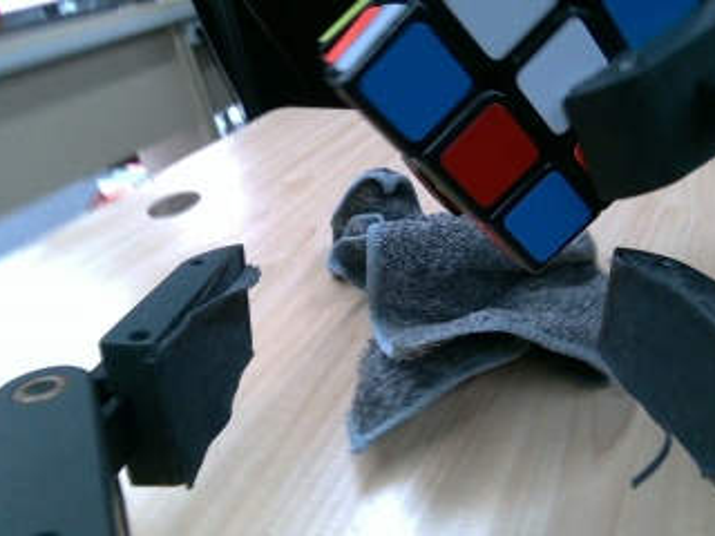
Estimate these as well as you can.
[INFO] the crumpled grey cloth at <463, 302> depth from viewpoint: 24.2 cm
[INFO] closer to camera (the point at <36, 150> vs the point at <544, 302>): the point at <544, 302>
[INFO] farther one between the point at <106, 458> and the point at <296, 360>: the point at <296, 360>
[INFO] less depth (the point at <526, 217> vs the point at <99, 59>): the point at <526, 217>
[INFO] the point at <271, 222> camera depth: 39.0 cm
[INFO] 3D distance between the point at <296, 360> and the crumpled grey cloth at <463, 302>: 9.3 cm
